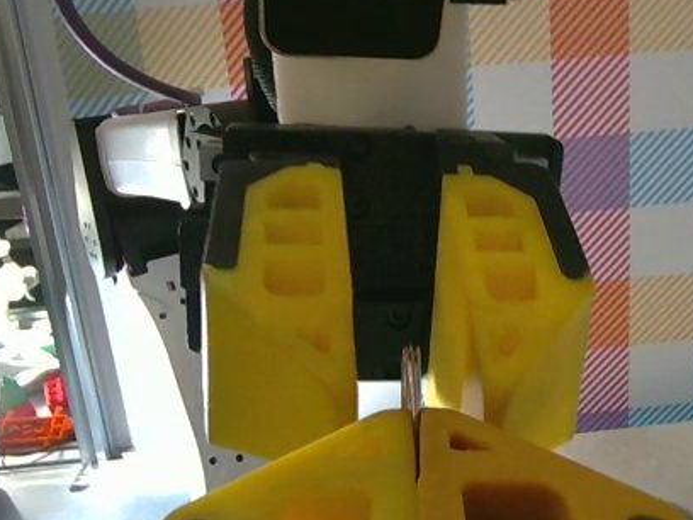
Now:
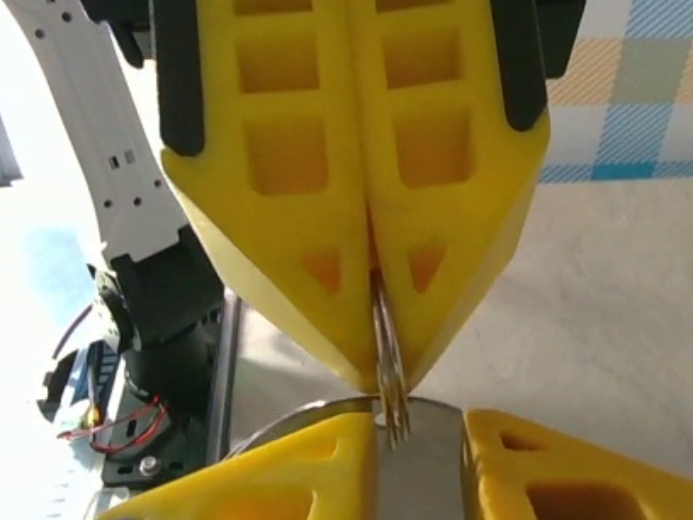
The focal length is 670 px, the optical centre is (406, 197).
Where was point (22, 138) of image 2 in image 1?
[137, 409]
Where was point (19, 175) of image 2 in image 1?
[131, 447]
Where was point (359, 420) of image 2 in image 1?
on the gripper
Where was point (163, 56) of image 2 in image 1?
moved
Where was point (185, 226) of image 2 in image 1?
hidden
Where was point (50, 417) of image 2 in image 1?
out of view
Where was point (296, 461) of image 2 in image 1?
on the gripper
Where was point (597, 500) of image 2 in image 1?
on the gripper
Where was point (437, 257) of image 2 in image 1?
moved
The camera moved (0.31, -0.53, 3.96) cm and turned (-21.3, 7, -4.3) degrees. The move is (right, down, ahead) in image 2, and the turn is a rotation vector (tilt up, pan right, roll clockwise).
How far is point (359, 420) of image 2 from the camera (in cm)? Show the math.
Same point in image 1: it moves with the camera, so can't triangulate
Depth by eye ≈ 8.6 cm
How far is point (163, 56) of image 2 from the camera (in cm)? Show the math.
Same point in image 1: it moved, so can't triangulate
Depth by eye ≈ 8.8 cm
